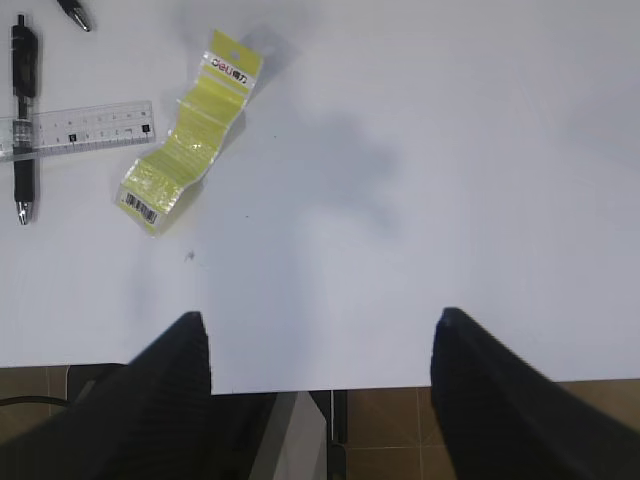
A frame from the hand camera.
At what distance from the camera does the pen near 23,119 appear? That's 0.345m.
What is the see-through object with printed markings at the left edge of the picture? It is a clear ruler.
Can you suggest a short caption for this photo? Stationery and a crumpled wrapper on a white table.
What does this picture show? It shows a white tabletop seen from above, with pens, a clear ruler and a crumpled yellow-green wrapper on its left side, and dark gripper fingers at the bottom edge.
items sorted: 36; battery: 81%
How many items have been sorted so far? 36 items have been sorted.
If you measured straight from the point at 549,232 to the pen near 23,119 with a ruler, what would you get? Close to 0.371m.
